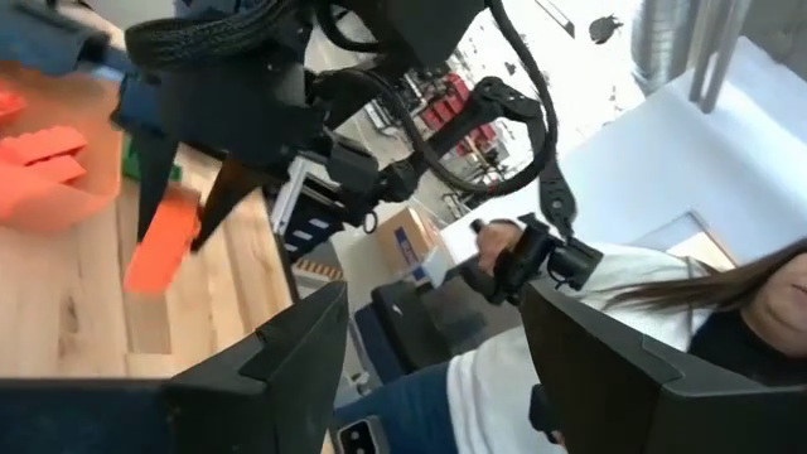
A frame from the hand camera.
Q: What's the planar correction from the current tool axis to the orange block at (27,149)?
(A) left by 31.7 centimetres, up by 0.5 centimetres (B) right by 31.7 centimetres, up by 0.5 centimetres
A: A
Q: In the direction the gripper is pointing, how far off is the orange block at (27,149)?
(A) 44.5 centimetres (B) 12.1 centimetres (C) 23.2 centimetres
A: C
